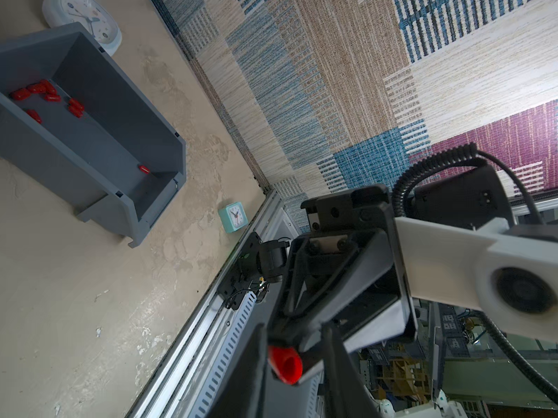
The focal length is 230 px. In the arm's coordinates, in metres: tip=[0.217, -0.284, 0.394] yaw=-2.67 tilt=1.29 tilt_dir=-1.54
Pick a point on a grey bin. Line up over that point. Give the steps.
Grey bin: at (92, 173)
Spot straight below the gripper: (27, 359)
Offset right in the image ≈ -0.049 m (measured parallel to the ground, though from here the point appears right of the landing spot)
Offset up in the image ≈ 0.173 m
Image right, in the arm's axes = (cos(yaw), sin(yaw)) = (cos(-2.67), sin(-2.67)) = (-0.891, -0.454)
Image up, in the arm's axes = (-sin(yaw), cos(yaw)) = (0.454, -0.891)
Move = offset right * image right + offset up * image up = -0.049 * (-0.891, -0.454) + 0.173 * (0.454, -0.891) = (0.122, -0.132) m
Goal = tip + move = (0.217, -0.284) + (0.122, -0.132) = (0.339, -0.416) m
Distance to move = sqrt(0.122^2 + (-0.132)^2) = 0.180 m
Lined up before moving (within 0.02 m)? 0.180 >= 0.02, so no
